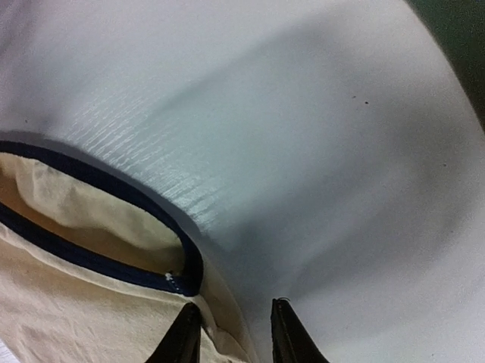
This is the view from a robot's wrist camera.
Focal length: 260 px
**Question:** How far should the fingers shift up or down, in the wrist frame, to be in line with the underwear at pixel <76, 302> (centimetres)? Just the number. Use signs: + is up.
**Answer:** -0.2

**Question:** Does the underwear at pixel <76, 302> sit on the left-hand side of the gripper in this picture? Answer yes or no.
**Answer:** Yes

